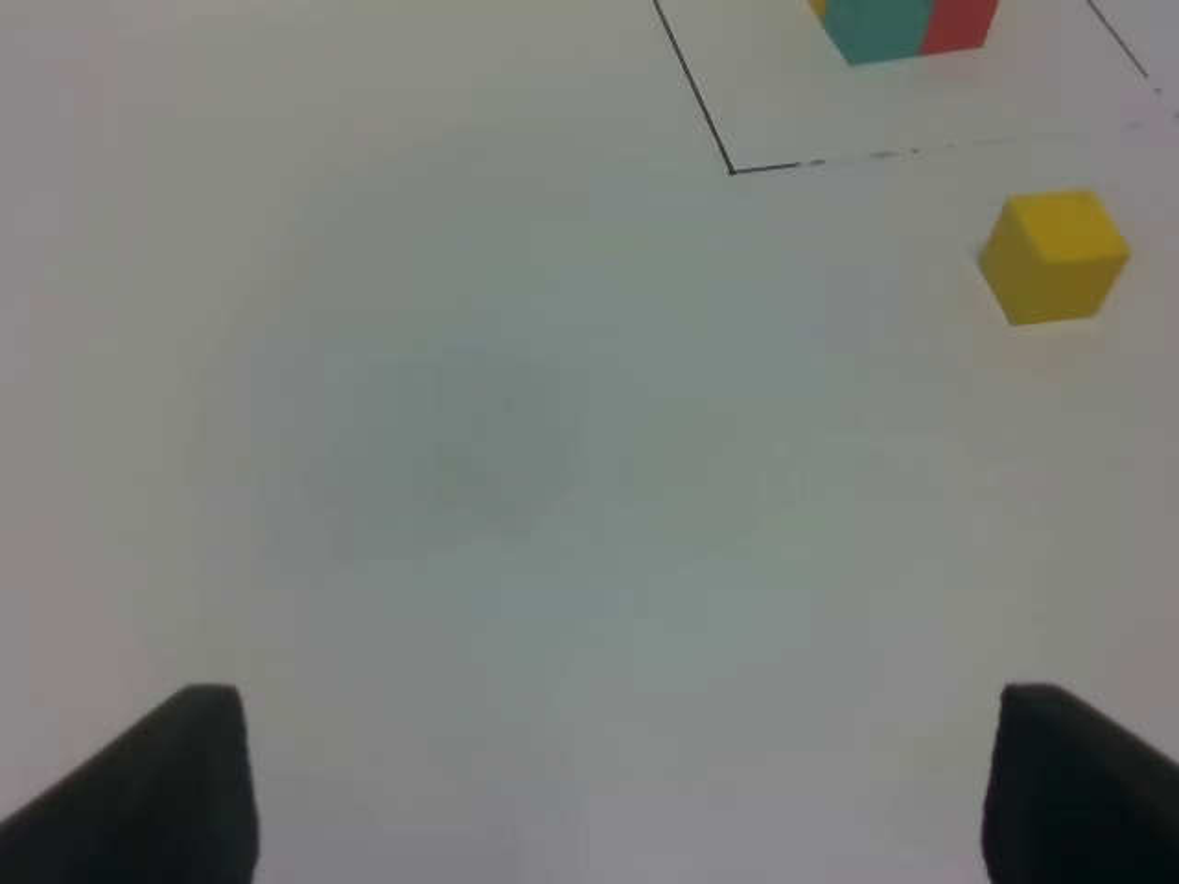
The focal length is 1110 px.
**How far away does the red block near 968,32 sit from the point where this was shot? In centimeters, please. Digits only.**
59.2

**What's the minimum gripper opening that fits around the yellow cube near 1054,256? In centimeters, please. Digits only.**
6.2

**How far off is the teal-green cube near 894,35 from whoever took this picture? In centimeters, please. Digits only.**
58.4

